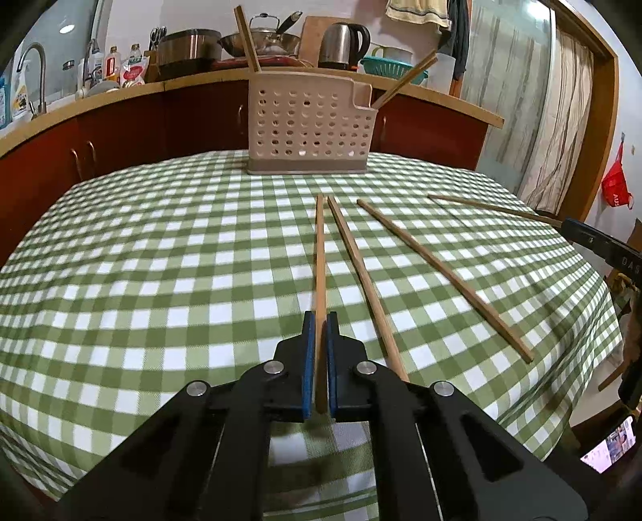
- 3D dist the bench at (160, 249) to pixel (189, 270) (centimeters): 4.7
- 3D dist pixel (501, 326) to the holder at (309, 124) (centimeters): 31.1
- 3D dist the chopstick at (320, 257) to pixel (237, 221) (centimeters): 9.6
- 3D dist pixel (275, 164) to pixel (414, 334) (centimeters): 27.8
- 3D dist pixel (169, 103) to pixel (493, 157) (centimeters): 181.1
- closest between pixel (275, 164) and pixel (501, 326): pixel (501, 326)
